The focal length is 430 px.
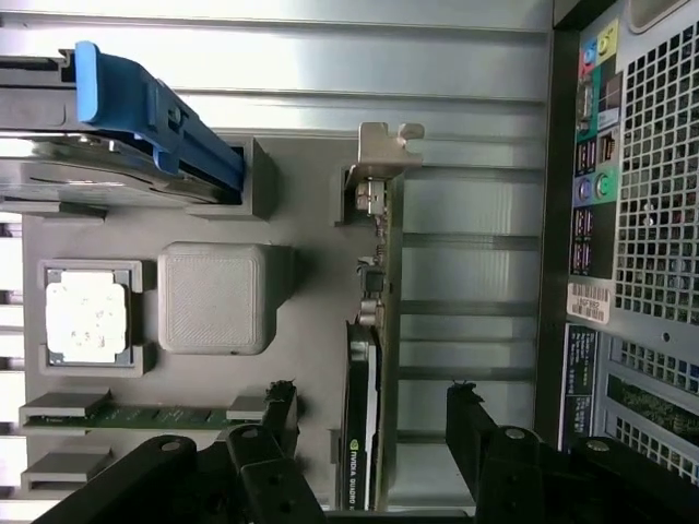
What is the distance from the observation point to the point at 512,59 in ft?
0.813

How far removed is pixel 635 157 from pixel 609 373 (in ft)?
0.382

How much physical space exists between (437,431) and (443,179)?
0.500 ft

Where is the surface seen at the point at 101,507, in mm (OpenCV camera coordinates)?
(-43, 42, 74)

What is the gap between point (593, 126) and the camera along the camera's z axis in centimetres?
21.8

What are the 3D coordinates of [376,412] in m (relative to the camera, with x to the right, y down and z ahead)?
(0.011, 0.059, 0.176)

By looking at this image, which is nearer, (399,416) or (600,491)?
(600,491)

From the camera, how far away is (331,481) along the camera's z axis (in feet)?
0.843

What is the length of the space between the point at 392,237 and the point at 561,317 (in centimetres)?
13.2

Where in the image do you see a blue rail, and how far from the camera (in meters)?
(153, 108), 0.102 meters

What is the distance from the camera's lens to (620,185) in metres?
0.197

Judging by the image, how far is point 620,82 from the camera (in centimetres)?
19.8

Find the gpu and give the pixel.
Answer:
[365, 370]

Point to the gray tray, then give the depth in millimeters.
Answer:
(311, 218), 248 millimeters

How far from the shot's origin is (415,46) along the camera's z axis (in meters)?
0.247

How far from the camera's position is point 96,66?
0.086 metres

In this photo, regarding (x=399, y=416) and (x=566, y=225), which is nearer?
(x=566, y=225)

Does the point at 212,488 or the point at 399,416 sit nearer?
the point at 212,488

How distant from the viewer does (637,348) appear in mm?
212

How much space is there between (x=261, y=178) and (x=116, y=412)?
15.5cm
